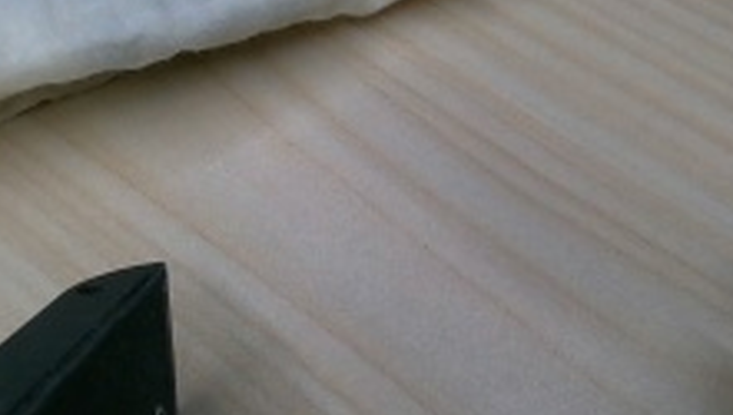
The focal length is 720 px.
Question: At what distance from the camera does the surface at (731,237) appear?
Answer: 11.3cm

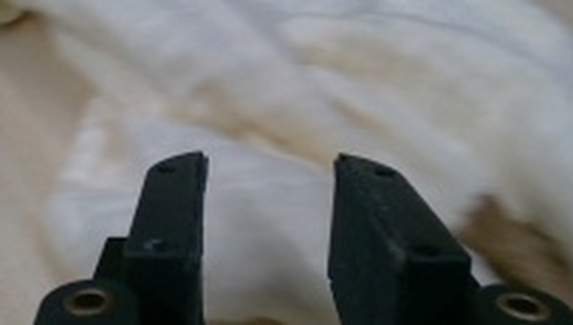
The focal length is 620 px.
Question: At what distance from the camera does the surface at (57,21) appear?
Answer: 18.4cm

